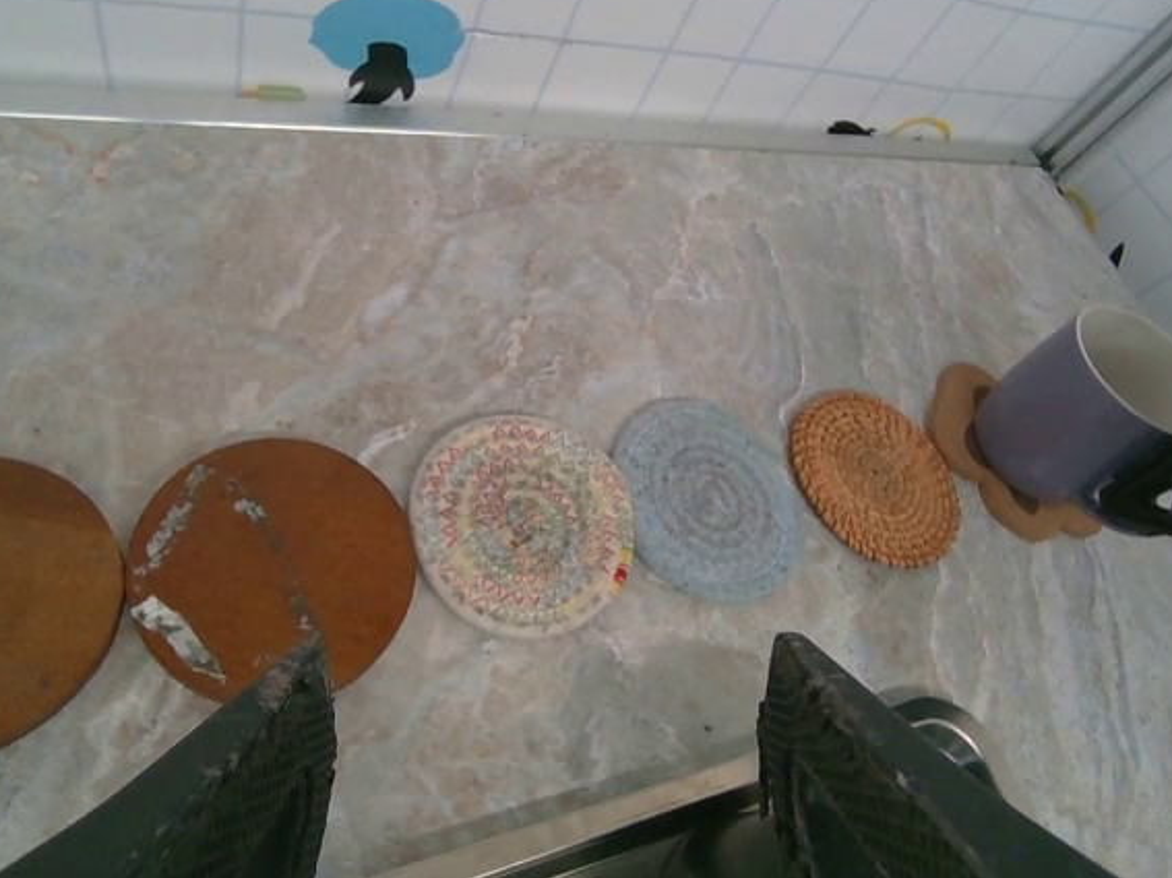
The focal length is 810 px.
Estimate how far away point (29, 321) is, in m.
0.35
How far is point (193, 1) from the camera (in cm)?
42.7
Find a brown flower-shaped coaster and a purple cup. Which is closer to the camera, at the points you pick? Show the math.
Brown flower-shaped coaster: pixel (958, 422), depth ≈ 48.9 cm
Purple cup: pixel (1077, 410), depth ≈ 41.8 cm
Depths: 41.8 < 48.9
Closer: purple cup
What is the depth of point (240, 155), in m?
0.43
